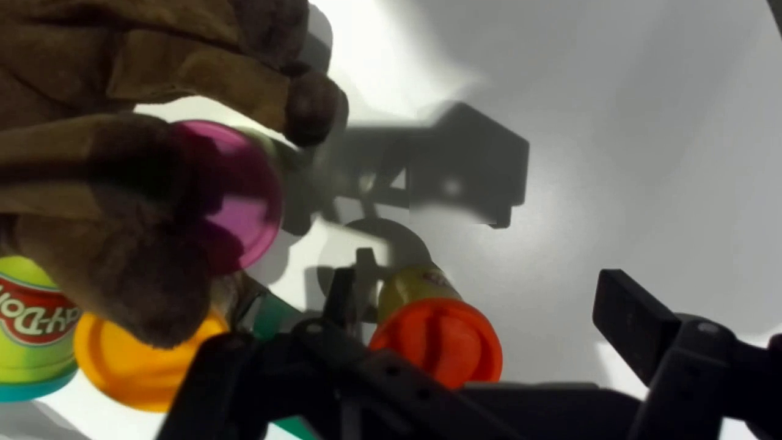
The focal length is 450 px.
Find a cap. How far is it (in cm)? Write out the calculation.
Pixel: (438, 332)
Endpoints: (393, 313), (501, 367)
Size in the image = √((501 − 393)² + (367 − 313)²) = 121 px
Real size ≈ 4.4 cm
Depth = focal length × real size ÷ size in the image = 450 × 4.4 ÷ 121 = 16.4 cm
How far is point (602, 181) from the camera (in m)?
0.206
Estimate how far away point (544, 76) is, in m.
0.189
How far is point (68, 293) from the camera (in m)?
0.127
